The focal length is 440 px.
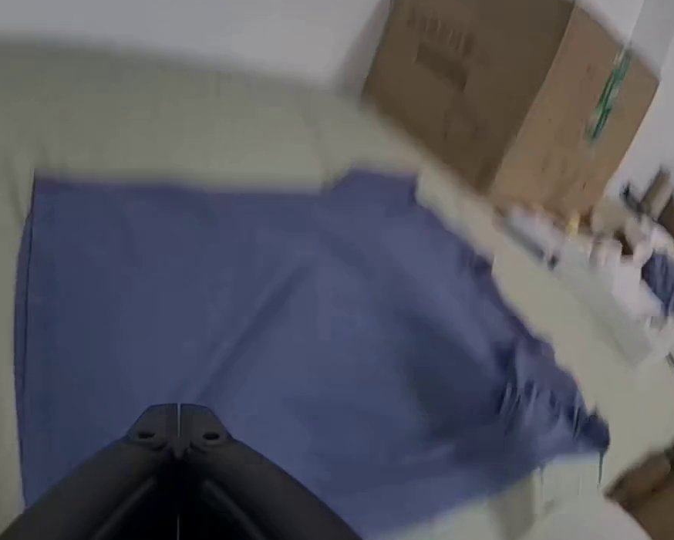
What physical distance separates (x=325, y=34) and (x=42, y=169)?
0.975m

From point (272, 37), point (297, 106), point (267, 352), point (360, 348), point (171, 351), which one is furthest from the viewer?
point (272, 37)

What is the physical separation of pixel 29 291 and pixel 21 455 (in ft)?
0.510

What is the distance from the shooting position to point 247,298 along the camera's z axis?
0.423m

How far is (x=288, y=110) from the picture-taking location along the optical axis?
3.030 ft

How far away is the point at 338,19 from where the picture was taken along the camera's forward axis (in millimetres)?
1148

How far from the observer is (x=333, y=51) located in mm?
1211

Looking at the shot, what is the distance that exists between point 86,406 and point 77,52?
91.6 centimetres

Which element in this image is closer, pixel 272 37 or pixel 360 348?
pixel 360 348

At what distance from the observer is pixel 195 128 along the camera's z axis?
680 mm

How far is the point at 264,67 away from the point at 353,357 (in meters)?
1.000

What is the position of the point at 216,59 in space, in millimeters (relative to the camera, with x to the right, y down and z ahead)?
(-304, -576, 1072)

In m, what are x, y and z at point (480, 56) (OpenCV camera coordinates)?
(0.369, -0.472, 0.940)

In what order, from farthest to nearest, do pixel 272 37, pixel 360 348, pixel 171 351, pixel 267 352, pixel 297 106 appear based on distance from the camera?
pixel 272 37, pixel 297 106, pixel 360 348, pixel 267 352, pixel 171 351

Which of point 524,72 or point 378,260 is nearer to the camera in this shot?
point 378,260

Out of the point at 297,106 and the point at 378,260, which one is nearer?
the point at 378,260

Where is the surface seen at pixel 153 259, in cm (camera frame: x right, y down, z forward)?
(-17.9, -0.9, 40.6)

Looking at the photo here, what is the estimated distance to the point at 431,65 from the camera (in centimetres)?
108.3

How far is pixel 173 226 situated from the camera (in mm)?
455

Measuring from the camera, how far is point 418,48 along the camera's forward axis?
111.7 cm

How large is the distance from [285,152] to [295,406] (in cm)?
49.8

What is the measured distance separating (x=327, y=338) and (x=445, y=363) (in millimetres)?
144

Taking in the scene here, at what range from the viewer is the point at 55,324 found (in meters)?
0.304
